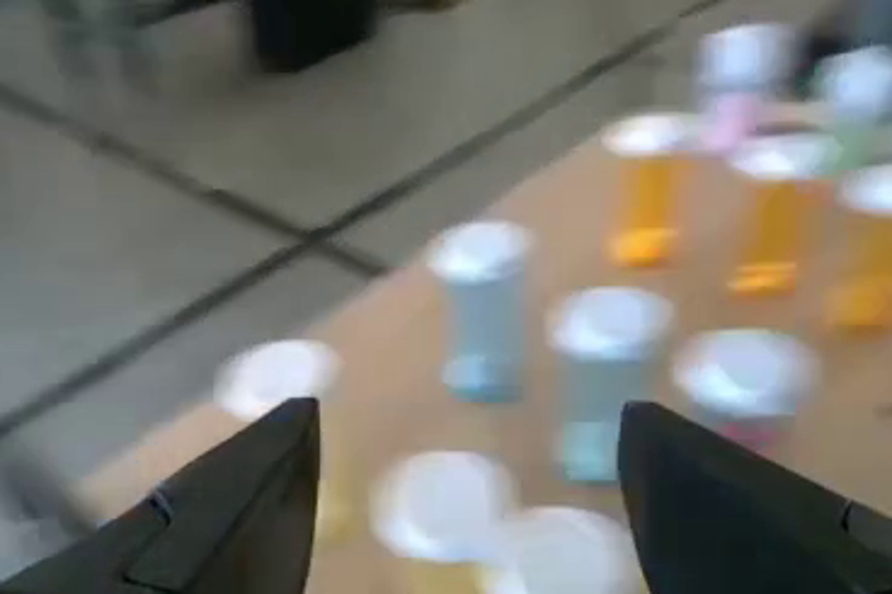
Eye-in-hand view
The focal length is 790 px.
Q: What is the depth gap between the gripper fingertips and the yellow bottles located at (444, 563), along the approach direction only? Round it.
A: 5 centimeters
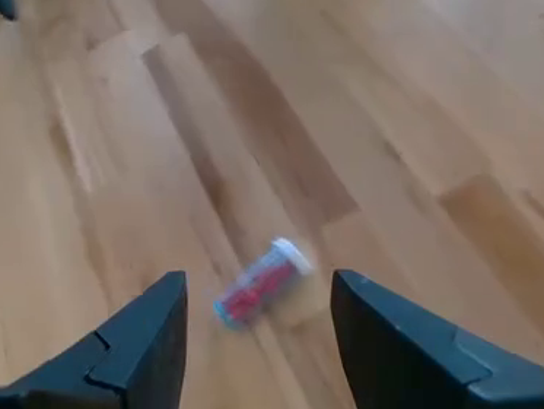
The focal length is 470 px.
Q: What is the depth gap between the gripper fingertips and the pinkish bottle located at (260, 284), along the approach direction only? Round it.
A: 16 centimeters
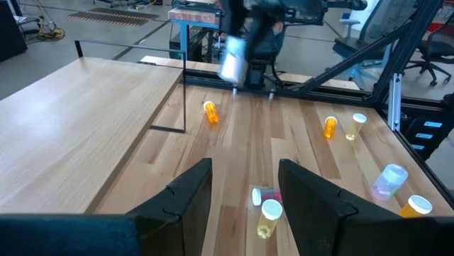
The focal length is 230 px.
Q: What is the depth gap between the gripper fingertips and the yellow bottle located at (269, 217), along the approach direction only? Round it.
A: 14 centimeters
